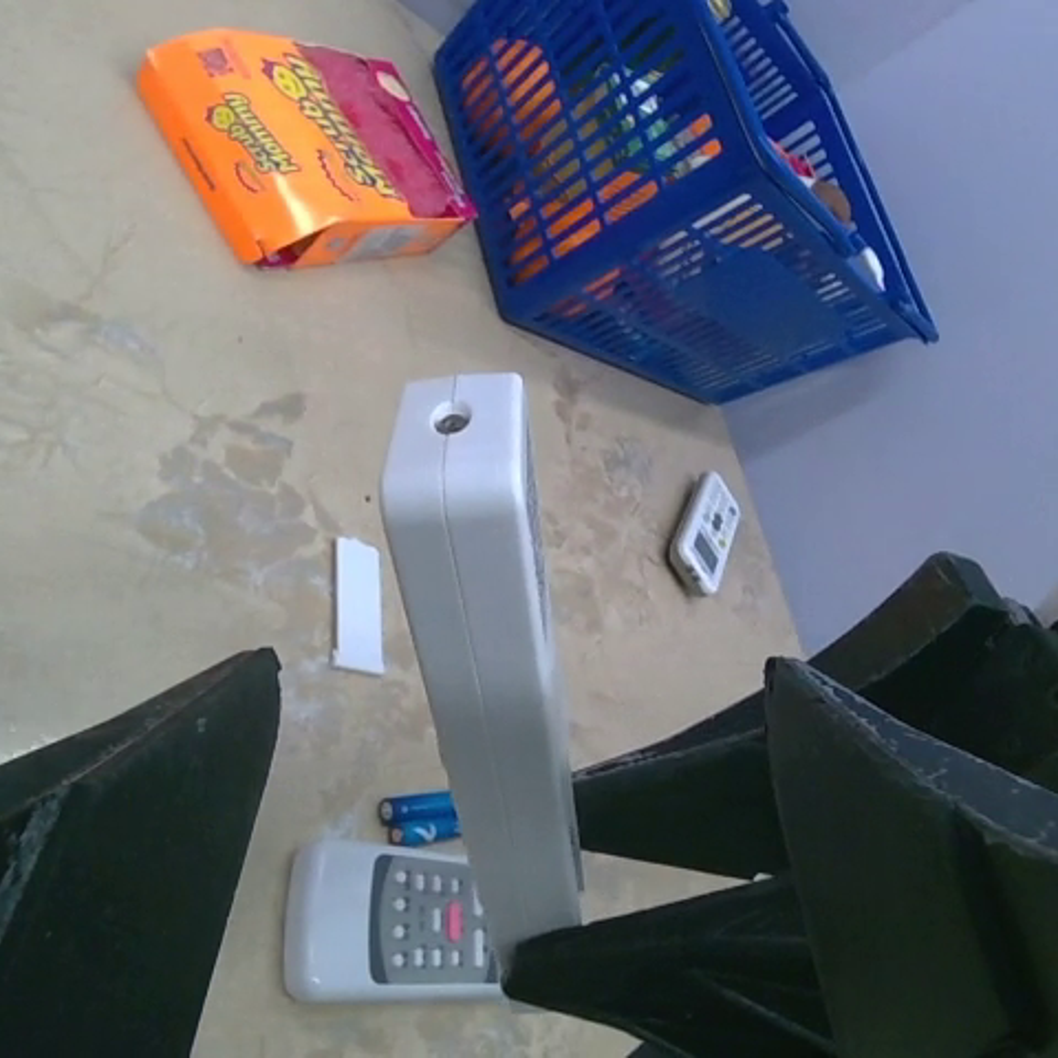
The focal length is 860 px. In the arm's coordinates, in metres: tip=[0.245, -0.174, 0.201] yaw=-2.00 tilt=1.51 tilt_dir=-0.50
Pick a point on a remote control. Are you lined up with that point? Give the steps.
Remote control: pixel (386, 926)
Where the gripper would land, going straight down: (33, 874)
Gap right in the image ~ 0.121 m
Gap up in the image ~ 0.003 m
Image right, in the arm's axes = (cos(yaw), sin(yaw)) = (cos(-2.00), sin(-2.00)) = (-0.416, -0.909)
Image up, in the arm's axes = (-sin(yaw), cos(yaw)) = (0.909, -0.416)
Move = gap right * image right + gap up * image up = 0.121 * (-0.416, -0.909) + 0.003 * (0.909, -0.416) = (-0.048, -0.111) m
Goal = tip + move = (0.245, -0.174) + (-0.048, -0.111) = (0.197, -0.285) m
Distance to move = sqrt((-0.048)**2 + (-0.111)**2) = 0.121 m
Lined up (within 0.02 m)? 0.121 >= 0.02, so no
